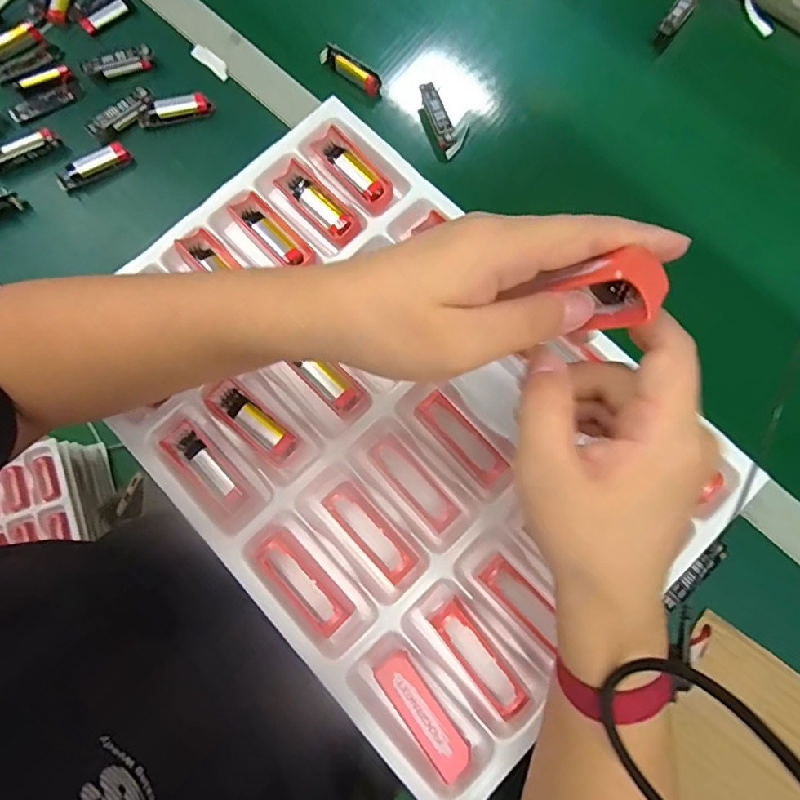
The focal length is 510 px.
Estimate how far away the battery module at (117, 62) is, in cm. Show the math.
Edges: (82, 71), (153, 54)
Actual span ≈ 7.1 cm
Span in pixels = sqrt((153 - 82)^2 + (71 - 54)^2) = 73 px
Depth = focal length * actual span / span in pixels = 510 * 7.1 / 73 = 49.6 cm
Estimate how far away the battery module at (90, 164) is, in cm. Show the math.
Edges: (57, 183), (127, 150)
Actual span ≈ 7.2 cm
Span in pixels = sqrt((127 - 57)^2 + (183 - 150)^2) = 77 px
Depth = focal length * actual span / span in pixels = 510 * 7.2 / 77 = 47.7 cm
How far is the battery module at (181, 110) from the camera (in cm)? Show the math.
Edges: (138, 118), (213, 104)
Actual span ≈ 7.3 cm
Span in pixels = sqrt((213 - 138)^2 + (118 - 104)^2) = 76 px
Depth = focal length * actual span / span in pixels = 510 * 7.3 / 76 = 49.0 cm
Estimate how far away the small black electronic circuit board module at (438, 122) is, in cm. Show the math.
Edges: (422, 83), (449, 149)
Actual span ≈ 6.7 cm
Span in pixels = sqrt((449 - 422)^2 + (149 - 83)^2) = 71 px
Depth = focal length * actual span / span in pixels = 510 * 6.7 / 71 = 48.1 cm
